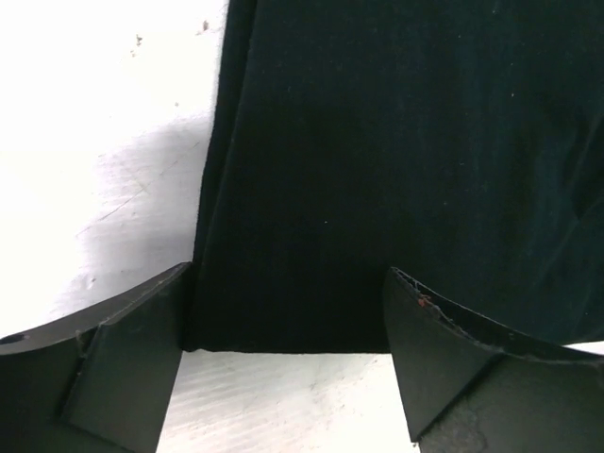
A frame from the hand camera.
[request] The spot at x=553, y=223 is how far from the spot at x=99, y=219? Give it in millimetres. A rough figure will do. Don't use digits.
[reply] two hundred twenty-eight millimetres
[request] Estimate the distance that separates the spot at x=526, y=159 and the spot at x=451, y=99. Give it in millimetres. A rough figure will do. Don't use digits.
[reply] fifty-eight millimetres
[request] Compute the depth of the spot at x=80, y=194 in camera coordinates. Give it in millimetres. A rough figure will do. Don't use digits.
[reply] one hundred thirty-two millimetres
